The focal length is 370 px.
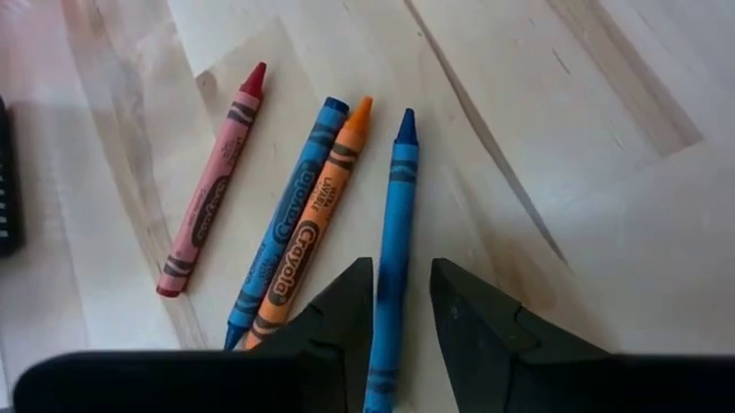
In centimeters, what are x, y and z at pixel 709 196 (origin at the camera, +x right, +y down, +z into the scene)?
(8.4, -0.3, 9.2)

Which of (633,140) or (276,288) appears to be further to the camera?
(276,288)

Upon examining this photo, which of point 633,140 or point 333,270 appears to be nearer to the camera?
point 633,140

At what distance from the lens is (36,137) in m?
0.179

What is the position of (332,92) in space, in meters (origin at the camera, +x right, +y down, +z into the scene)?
(-0.013, -0.041, 0.129)

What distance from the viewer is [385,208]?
0.387ft

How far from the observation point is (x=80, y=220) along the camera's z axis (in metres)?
0.162

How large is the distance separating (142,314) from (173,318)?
16mm

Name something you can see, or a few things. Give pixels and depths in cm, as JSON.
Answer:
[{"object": "orange crayon", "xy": [316, 218], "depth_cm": 11.8}]

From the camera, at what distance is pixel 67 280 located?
6.32 inches

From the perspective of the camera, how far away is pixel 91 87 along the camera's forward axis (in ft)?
0.560

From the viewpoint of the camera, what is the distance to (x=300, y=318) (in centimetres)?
6.9

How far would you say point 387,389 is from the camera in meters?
0.107

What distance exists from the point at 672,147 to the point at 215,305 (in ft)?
0.489

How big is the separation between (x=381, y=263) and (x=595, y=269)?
5.8cm

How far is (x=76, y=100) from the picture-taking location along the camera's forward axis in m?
0.173

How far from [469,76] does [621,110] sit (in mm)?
43

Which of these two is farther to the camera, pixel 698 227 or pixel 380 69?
pixel 380 69
